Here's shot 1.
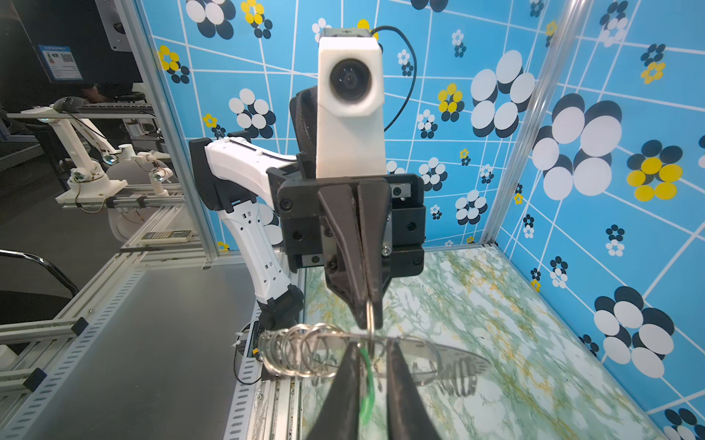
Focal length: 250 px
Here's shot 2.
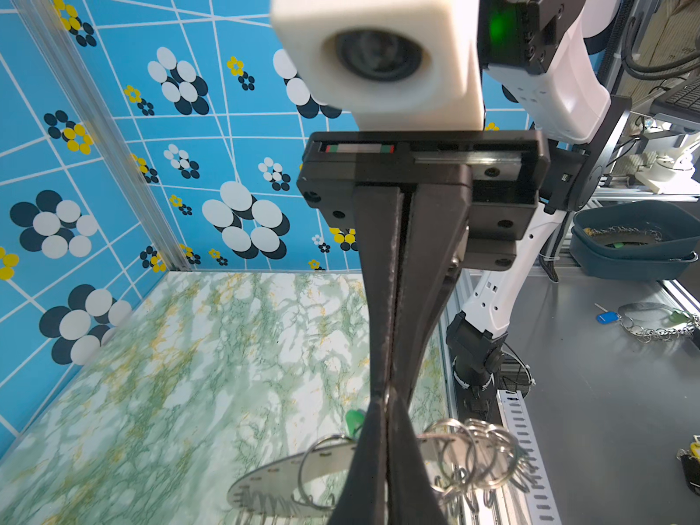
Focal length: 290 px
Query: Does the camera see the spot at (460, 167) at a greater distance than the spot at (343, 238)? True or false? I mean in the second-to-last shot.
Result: true
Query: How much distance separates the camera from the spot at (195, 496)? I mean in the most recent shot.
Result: ~467 mm
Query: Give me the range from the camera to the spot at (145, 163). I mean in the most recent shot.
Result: ~733 mm
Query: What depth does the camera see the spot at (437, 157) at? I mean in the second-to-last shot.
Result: ~792 mm
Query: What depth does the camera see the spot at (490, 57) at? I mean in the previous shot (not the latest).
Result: ~661 mm
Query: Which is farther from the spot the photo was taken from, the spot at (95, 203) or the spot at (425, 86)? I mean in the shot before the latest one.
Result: the spot at (95, 203)
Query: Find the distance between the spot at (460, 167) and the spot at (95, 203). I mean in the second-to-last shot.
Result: ~1379 mm
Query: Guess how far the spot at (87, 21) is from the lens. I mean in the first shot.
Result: ~541 mm
